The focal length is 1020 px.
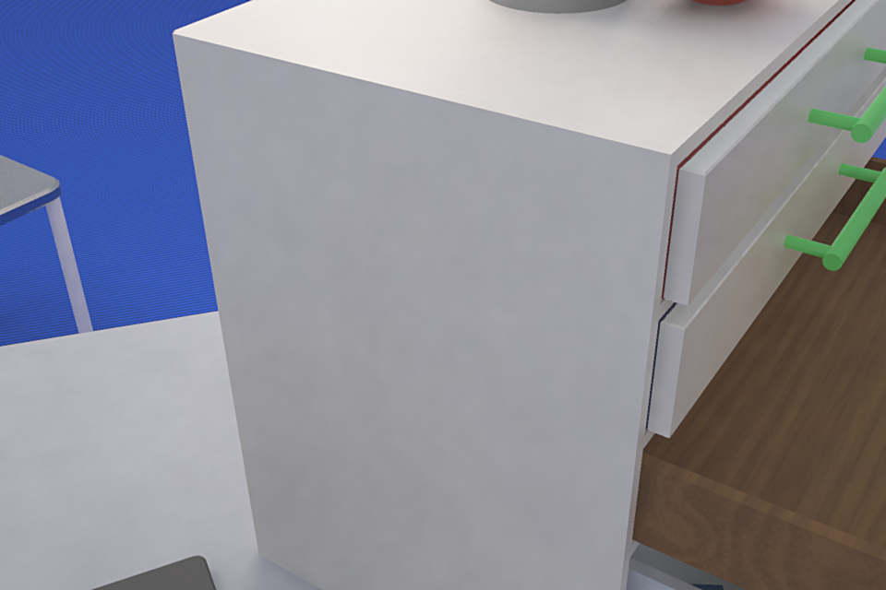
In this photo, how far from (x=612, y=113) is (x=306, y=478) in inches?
14.09

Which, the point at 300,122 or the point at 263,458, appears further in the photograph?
the point at 263,458

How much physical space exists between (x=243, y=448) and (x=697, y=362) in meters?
0.350

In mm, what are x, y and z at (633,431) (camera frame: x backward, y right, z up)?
(-508, 95, -68)

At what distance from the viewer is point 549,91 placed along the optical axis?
0.483m

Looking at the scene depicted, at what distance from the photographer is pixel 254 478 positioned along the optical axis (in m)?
0.737

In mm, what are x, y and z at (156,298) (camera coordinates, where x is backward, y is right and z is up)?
(-2428, -681, -8)

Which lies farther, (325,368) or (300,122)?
(325,368)

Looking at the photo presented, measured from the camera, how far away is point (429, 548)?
65.4 centimetres

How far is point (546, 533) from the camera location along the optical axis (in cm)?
58.2

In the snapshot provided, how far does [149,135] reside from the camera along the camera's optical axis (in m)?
3.215

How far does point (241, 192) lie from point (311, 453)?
0.189m

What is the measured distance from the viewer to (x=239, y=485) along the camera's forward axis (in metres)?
0.851

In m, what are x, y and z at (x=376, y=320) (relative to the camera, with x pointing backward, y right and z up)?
(-0.578, -0.038, -0.014)

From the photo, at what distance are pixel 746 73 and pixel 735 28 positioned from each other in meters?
0.067

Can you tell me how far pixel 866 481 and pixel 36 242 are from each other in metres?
2.451

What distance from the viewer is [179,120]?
3.308 meters

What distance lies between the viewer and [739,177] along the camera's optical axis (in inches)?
18.89

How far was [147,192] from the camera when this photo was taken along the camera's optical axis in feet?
9.473

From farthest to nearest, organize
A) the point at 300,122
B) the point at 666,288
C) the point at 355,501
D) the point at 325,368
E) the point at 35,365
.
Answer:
the point at 35,365
the point at 355,501
the point at 325,368
the point at 300,122
the point at 666,288

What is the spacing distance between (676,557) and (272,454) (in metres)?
0.291

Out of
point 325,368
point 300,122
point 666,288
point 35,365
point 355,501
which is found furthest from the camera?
point 35,365
